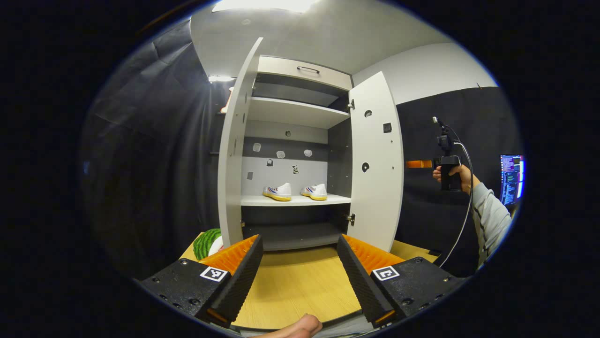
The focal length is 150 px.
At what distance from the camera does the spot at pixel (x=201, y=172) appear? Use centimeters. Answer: I'd estimate 86.5 cm.
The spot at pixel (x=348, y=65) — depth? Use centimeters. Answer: Close to 169.8 cm.
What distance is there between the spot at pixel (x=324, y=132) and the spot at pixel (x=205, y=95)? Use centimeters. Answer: Roughly 100.8 cm in a straight line.
